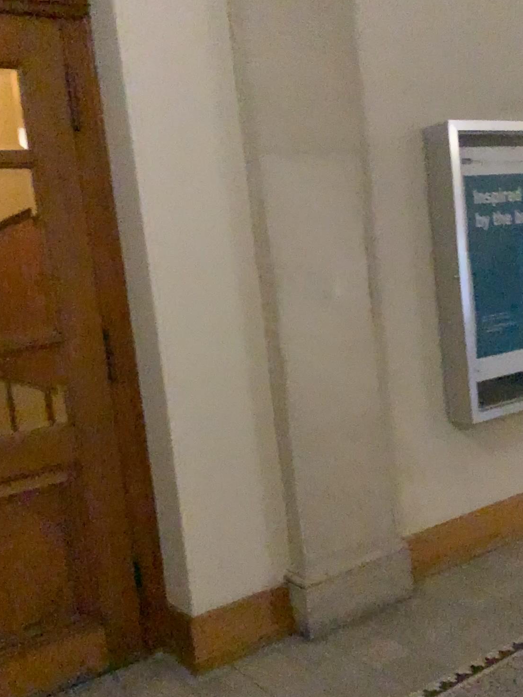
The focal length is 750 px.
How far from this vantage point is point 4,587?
2.93 m

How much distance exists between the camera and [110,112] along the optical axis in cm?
299

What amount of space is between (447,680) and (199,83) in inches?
98.2

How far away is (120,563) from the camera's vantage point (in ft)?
10.5

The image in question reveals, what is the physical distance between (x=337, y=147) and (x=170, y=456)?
1511mm

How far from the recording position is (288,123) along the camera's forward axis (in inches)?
124

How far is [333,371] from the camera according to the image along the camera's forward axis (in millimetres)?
3314

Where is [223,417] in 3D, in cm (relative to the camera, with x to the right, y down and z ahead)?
(-16, 29, 316)

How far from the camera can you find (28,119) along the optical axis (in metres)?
2.94

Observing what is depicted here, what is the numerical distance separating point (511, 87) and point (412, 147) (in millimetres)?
829

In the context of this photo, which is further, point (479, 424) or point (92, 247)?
point (479, 424)

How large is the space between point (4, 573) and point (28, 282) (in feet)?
3.70

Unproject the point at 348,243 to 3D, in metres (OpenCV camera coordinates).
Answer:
(0.39, -0.47, 3.35)

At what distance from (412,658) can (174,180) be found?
2.11m

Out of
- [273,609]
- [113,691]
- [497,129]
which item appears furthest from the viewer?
[497,129]

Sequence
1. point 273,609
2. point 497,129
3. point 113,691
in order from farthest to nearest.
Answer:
point 497,129, point 273,609, point 113,691

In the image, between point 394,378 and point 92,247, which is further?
point 394,378

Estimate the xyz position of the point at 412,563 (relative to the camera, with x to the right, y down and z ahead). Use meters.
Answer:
(0.73, 1.05, 3.65)

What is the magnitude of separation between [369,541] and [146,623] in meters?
1.05

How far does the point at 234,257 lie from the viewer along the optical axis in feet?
10.4

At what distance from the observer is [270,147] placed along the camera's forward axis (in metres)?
3.11

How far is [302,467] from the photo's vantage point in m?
3.23

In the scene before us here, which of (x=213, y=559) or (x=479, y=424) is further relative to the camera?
(x=479, y=424)
